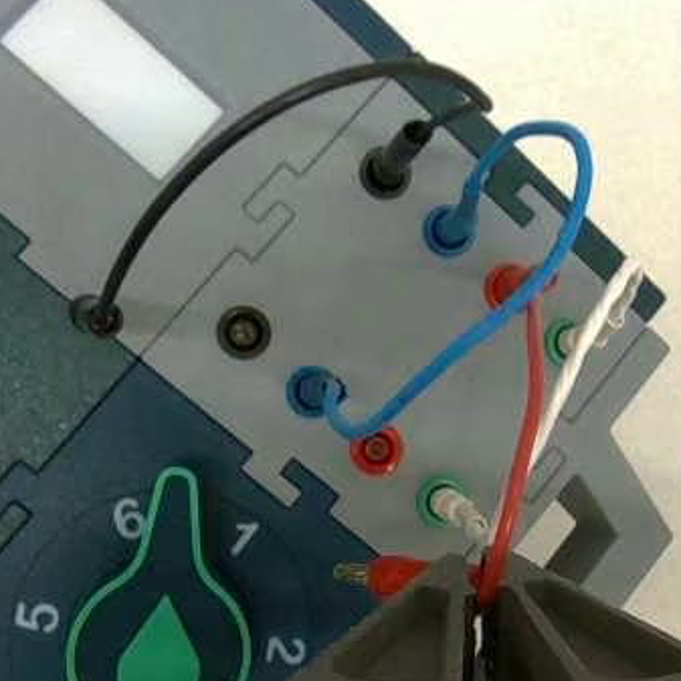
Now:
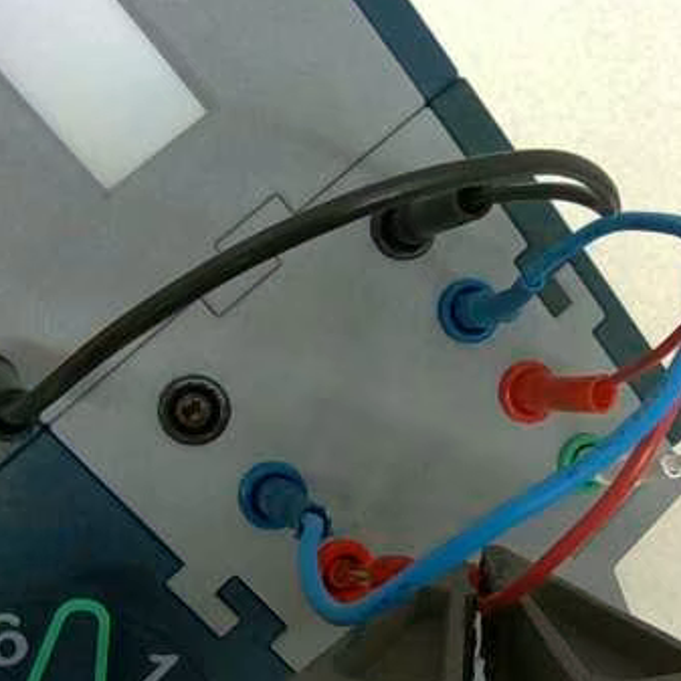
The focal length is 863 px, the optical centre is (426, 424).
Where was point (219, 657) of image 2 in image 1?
[289, 524]
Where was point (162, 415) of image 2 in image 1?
[220, 338]
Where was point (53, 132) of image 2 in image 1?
[116, 144]
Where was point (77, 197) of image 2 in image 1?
[138, 186]
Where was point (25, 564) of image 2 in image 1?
[137, 461]
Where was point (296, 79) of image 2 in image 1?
[285, 76]
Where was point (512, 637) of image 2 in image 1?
on the gripper
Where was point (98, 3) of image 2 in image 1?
[134, 46]
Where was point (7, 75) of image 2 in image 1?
[79, 109]
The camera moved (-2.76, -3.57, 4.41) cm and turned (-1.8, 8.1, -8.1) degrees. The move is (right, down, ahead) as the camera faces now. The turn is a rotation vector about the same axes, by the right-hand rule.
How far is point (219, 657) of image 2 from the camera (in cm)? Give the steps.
Match in image 1: (289, 524)
Lens distortion: small
Corrected for the turn = (289, 524) rotated by (1.8, -8.1, 8.1) degrees = (150, 470)
Parallax in y = 470 - 657 = -187 px
Pixels from centre = 470 - 424 = 46 px
Depth = (focal length * move down - pixels from centre * move ahead) / parallax = (863 * (-3.57) - 46 * 4.41) / (-187) = (-3080.91 - 202.86) / (-187) = -3283.77 / (-187) = 17.6 cm
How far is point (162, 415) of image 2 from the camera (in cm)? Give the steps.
Match in image 1: (220, 338)
Lens distortion: small
Corrected for the turn = (220, 338) rotated by (1.8, -8.1, 8.1) degrees = (102, 268)
Parallax in y = 268 - 415 = -147 px
Pixels from centre = 268 - 424 = -156 px
Depth = (focal length * move down - pixels from centre * move ahead) / parallax = (863 * (-3.57) - (-156) * 4.41) / (-147) = (-3080.91 - (-687.96)) / (-147) = -2392.95 / (-147) = 16.3 cm
